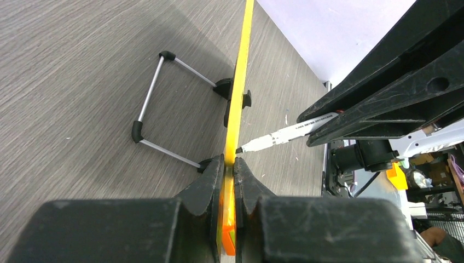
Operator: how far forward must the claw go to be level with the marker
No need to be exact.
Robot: Along the gripper's pointing direction, the marker lies ahead of the fingertips by 0.02 metres.
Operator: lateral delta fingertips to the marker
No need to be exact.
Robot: Lining my fingers up with the marker takes a sideways move of 0.05 metres to the right.
